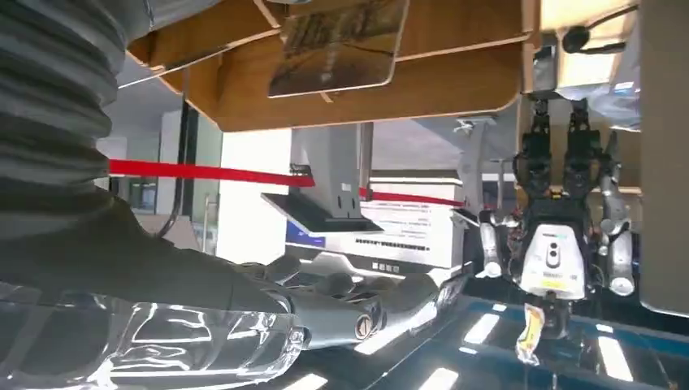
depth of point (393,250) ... 25.1 feet
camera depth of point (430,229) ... 23.9 feet
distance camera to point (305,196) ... 4.7 feet
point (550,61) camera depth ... 1.3 feet
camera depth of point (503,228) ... 6.5 feet
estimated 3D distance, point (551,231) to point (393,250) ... 19.6 feet
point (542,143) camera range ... 6.1 feet
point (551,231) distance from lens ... 5.7 feet
